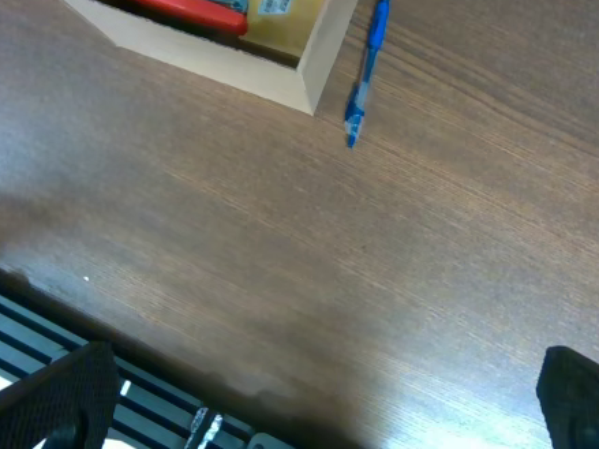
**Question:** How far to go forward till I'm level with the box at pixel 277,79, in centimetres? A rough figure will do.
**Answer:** 26 cm

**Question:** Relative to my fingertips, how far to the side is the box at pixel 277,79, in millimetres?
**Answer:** Left by 40 mm

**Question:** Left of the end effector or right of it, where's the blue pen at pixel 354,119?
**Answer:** Right

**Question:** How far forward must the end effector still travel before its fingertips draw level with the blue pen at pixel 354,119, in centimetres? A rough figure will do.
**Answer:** 30 cm

